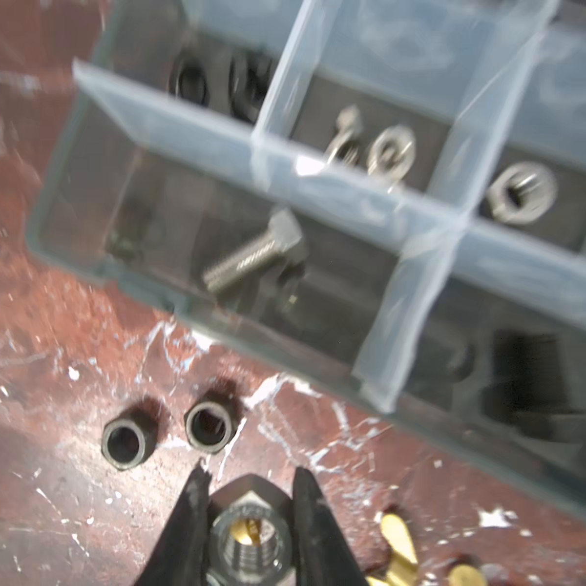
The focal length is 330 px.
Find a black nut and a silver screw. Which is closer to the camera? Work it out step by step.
Black nut: pixel (130, 434), depth ~ 17.3 cm
Silver screw: pixel (280, 240), depth ~ 14.4 cm
Comparison: 14.4 < 17.3
Closer to the camera: silver screw
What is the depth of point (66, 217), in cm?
14.6
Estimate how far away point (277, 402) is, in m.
0.167
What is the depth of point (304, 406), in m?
0.166
